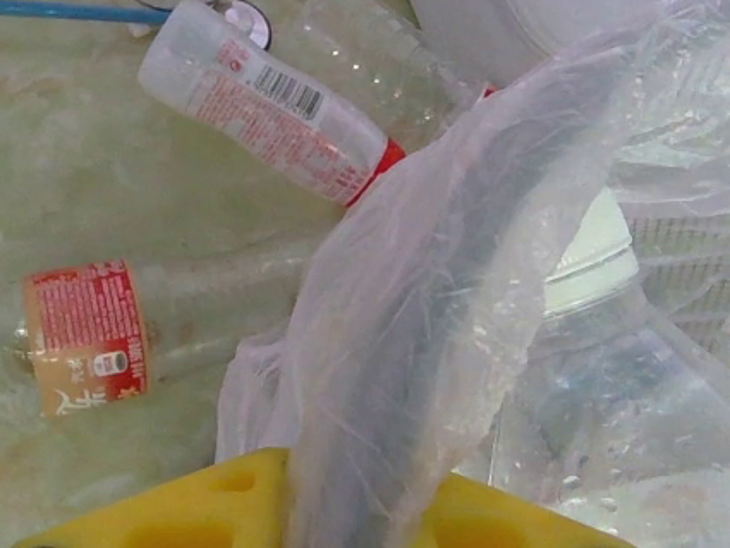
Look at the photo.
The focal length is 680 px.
What's the distance from my viewpoint to the point at (x=243, y=531)? About 0.068 m
Please tell me the depth of the point at (x=605, y=373) as seen from the camera. About 0.204 m
Distance from camera: which is greater, the point at (x=182, y=189) or the point at (x=492, y=279)? The point at (x=182, y=189)
Estimate the distance that separates the point at (x=703, y=480) and the point at (x=579, y=6). About 0.284 m
Between the point at (x=182, y=189) and the point at (x=605, y=373), what's the distance? About 0.245 m
I want to know how far the point at (x=579, y=6) is from the camera. About 0.388 m
how far between the point at (x=7, y=189) and the point at (x=492, y=279) About 0.322 m
